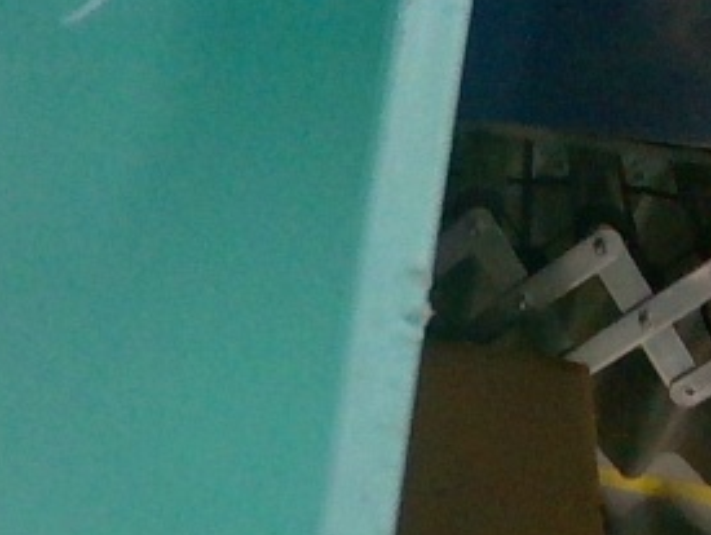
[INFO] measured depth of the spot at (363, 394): 3 in
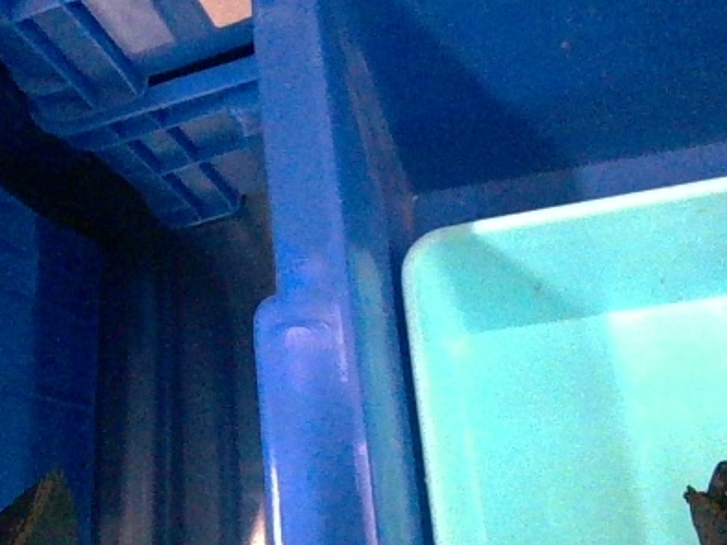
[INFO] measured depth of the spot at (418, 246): 9 in
